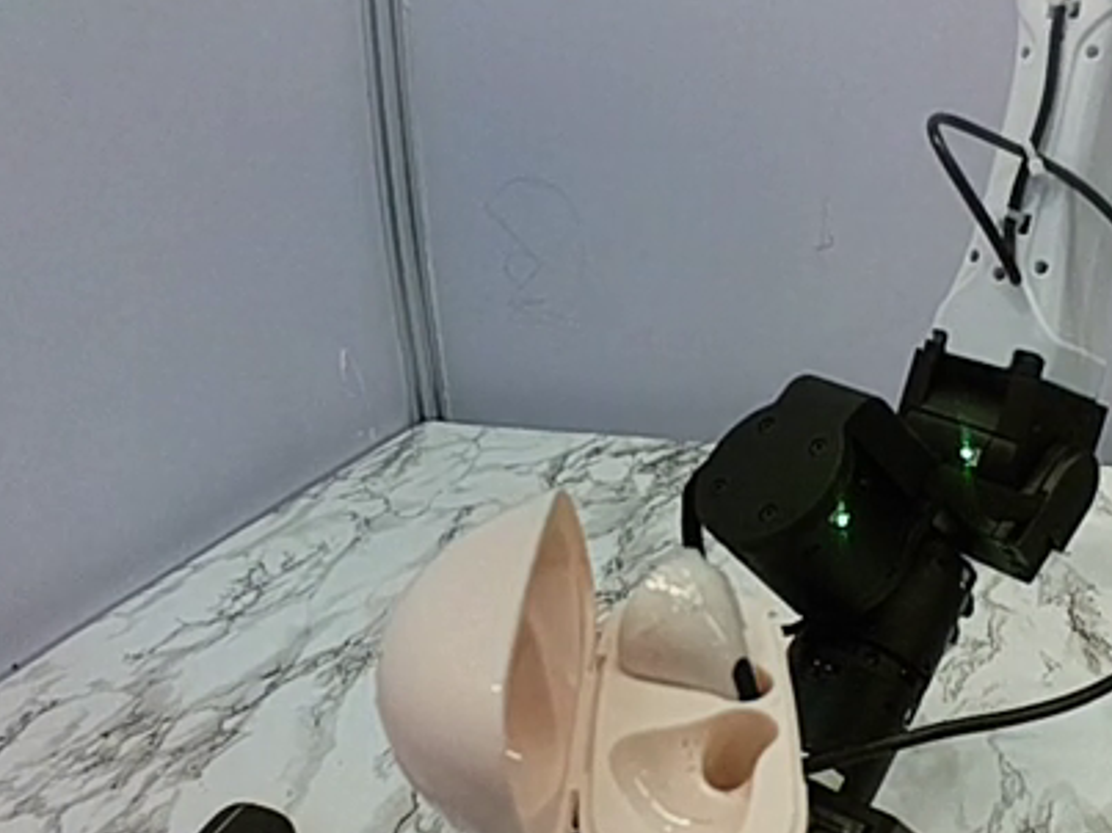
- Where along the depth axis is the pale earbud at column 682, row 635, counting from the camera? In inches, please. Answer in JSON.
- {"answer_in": 3.7}
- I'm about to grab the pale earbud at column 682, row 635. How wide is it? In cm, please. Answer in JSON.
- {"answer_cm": 1.3}
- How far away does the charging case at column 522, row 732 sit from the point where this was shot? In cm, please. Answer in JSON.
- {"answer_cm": 7.5}
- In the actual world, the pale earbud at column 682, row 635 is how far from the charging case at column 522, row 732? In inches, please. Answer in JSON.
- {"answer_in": 0.9}
